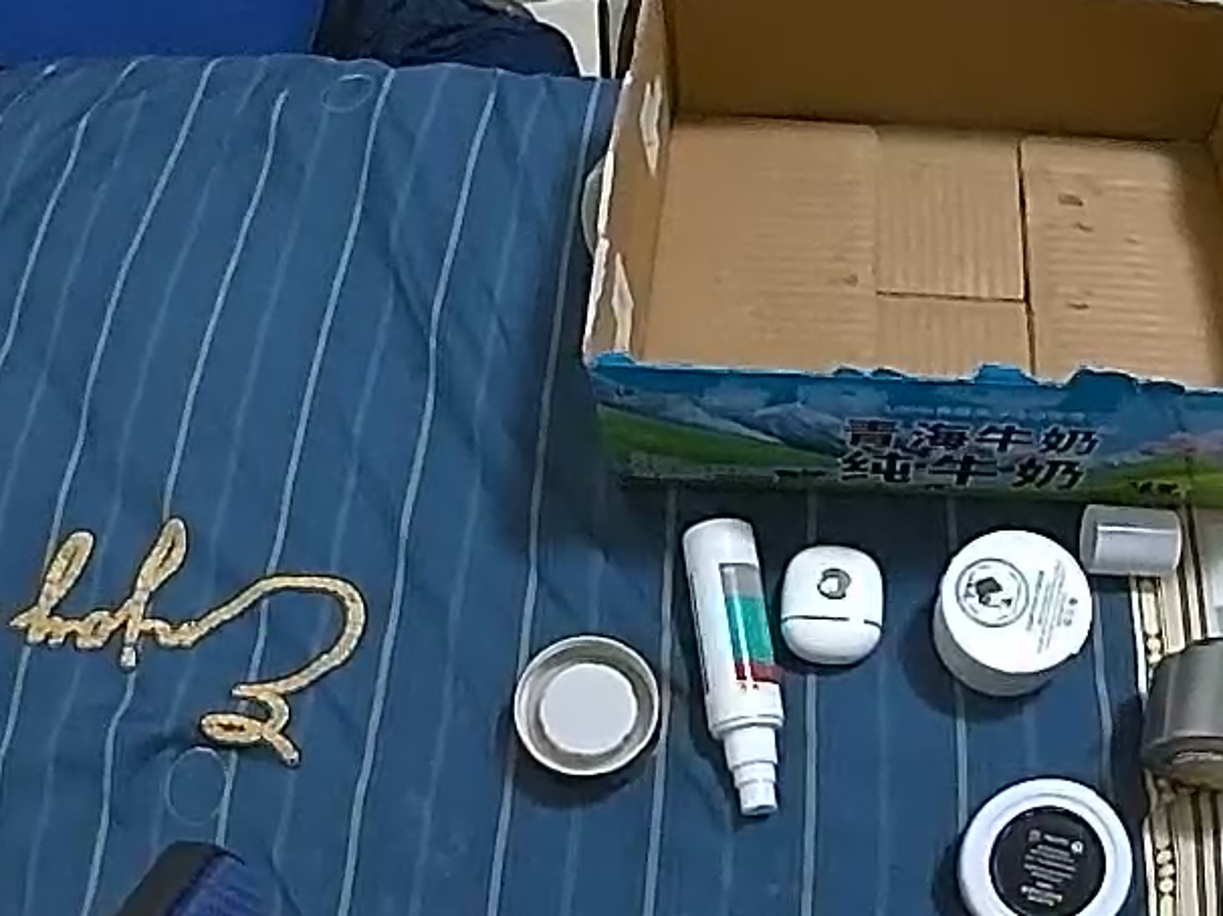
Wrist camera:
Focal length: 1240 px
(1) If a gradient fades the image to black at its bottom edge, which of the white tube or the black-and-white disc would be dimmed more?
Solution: the black-and-white disc
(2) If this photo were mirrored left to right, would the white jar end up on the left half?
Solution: yes
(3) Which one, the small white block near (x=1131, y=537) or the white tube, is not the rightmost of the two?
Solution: the white tube
